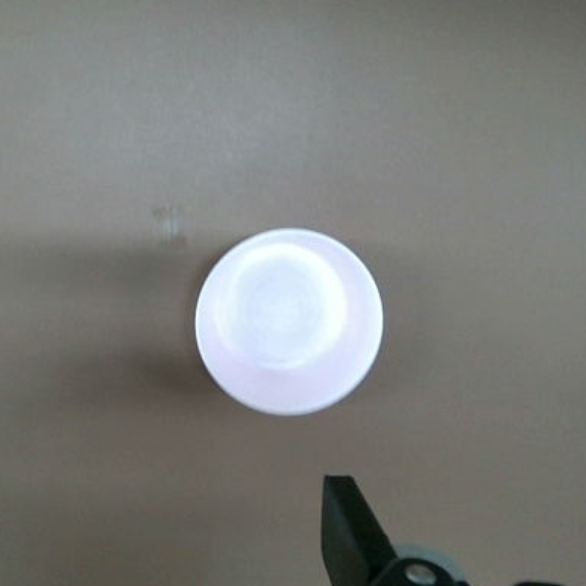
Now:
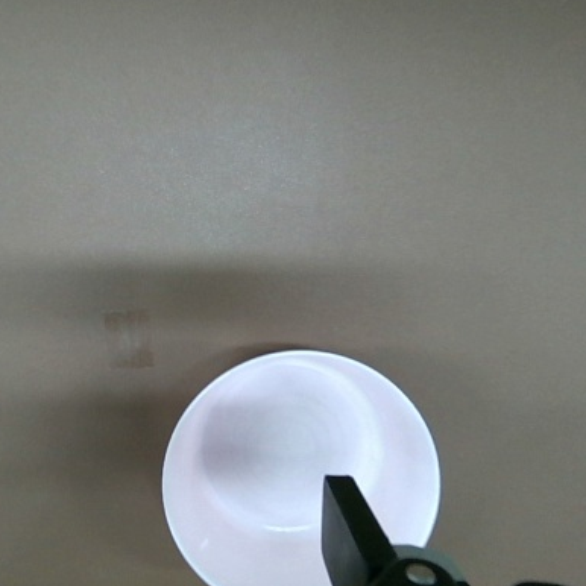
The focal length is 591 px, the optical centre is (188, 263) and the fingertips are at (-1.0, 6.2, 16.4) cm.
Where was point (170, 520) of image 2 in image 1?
[200, 343]
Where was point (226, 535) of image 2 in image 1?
[236, 365]
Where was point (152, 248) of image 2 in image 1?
[189, 161]
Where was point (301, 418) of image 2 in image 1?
[291, 288]
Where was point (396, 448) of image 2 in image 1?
[356, 316]
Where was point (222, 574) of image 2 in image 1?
[234, 385]
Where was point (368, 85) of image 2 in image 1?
[351, 49]
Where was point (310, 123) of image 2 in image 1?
[307, 75]
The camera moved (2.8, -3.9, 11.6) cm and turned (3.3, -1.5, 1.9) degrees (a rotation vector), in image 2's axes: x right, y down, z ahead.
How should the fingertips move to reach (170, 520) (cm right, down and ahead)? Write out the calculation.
Same point in image 1: (200, 343)
Lens distortion: small
With the camera's turn undone = (200, 343) rotated by (-3.3, 1.5, -1.9) degrees = (219, 377)
Shift in y = 377 - 520 = -143 px
Pixels from centre = 377 - 263 = 114 px
Depth = (focal length × move down - pixels from centre × move ahead) / shift = (591 × (-3.9) - 114 × 11.6) / (-143) = (-2304.9 - 1322.4) / (-143) = -3627.3 / (-143) = 25.4 cm
Right of the camera = (x - centre x) × depth / focal length = (170 - 188) × 25.4 / 591 = -0.8 cm
Down from the camera = (y - centre y) × depth / focal length = (520 - 263) × 25.4 / 591 = 11.0 cm
Offset = (right, down, depth) - fingertips = (-0.8, 11.0, 25.4) - (-1.0, 6.2, 16.4) = (0.2, 4.8, 9.0) cm
Would closing now pinch that exact spot? no
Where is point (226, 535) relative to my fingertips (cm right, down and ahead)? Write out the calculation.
Same point in image 1: (236, 365)
Lens distortion: small
With the camera's turn undone = (236, 365) rotated by (-3.3, 1.5, -1.9) degrees = (256, 399)
Shift in y = 399 - 535 = -136 px
Pixels from centre = 399 - 263 = 136 px
Depth = (focal length × move down - pixels from centre × move ahead) / shift = (591 × (-3.9) - 136 × 11.6) / (-136) = (-2304.9 - 1577.6) / (-136) = -3882.5 / (-136) = 28.5 cm
Right of the camera = (x - centre x) × depth / focal length = (226 - 188) × 28.5 / 591 = 1.8 cm
Down from the camera = (y - centre y) × depth / focal length = (535 - 263) × 28.5 / 591 = 13.1 cm
Offset = (right, down, depth) - fingertips = (1.8, 13.1, 28.5) - (-1.0, 6.2, 16.4) = (2.8, 6.9, 12.1) cm
Would closing now pinch that exact spot? no
